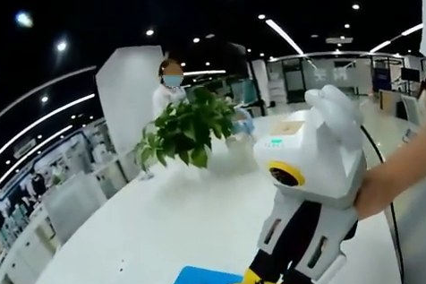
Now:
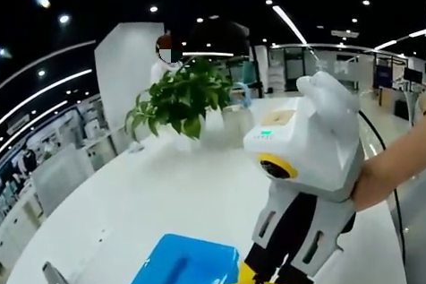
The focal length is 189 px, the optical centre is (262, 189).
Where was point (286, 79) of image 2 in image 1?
[287, 91]
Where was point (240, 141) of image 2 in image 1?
[245, 165]
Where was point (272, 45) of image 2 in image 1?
[270, 58]
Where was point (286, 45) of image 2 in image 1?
[284, 57]
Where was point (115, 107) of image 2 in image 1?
[121, 132]
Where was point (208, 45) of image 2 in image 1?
[207, 63]
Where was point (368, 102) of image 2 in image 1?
[369, 106]
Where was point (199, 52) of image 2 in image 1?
[199, 71]
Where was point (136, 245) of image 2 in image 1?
[156, 274]
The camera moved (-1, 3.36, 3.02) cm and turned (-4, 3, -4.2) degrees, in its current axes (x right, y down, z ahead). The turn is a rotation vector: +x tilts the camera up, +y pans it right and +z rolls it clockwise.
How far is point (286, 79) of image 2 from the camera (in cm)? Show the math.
In image 1: (287, 91)
Lens distortion: too large to triangulate
Depth ≈ 496.4 cm
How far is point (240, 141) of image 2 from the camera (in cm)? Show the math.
In image 1: (245, 165)
Lens distortion: small
Corrected for the turn = (245, 165) rotated by (4, -3, 4.2) degrees = (237, 150)
Disparity in y = 150 − 141 = 9 px, too small to triangulate
Depth ≈ 62.3 cm
